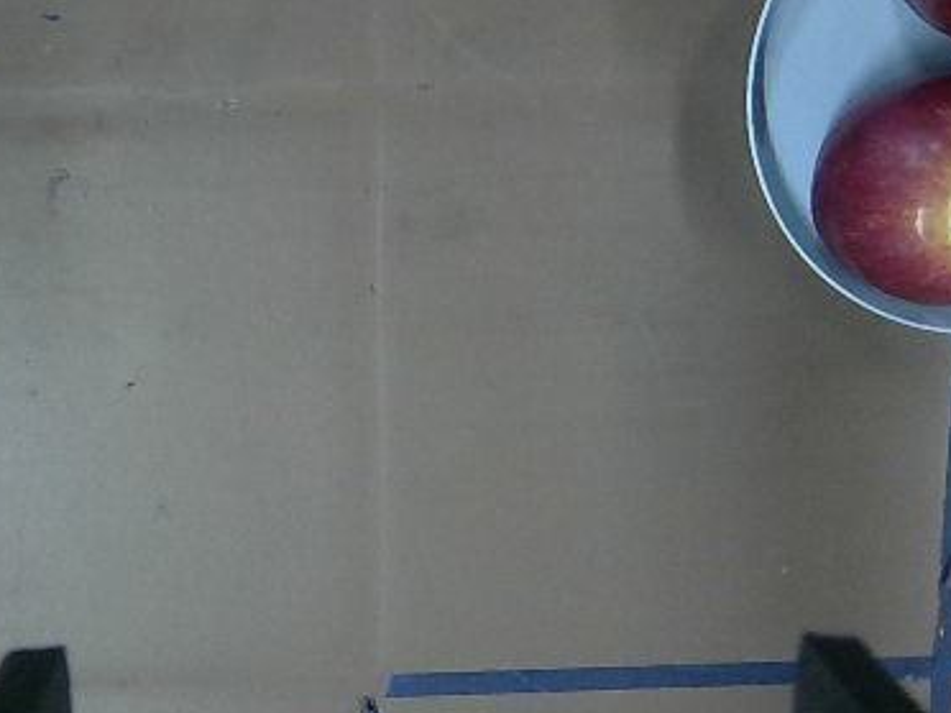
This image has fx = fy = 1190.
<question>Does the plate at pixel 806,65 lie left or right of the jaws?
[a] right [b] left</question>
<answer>[a]</answer>
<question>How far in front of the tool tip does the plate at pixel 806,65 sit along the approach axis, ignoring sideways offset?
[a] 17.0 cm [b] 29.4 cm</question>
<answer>[b]</answer>
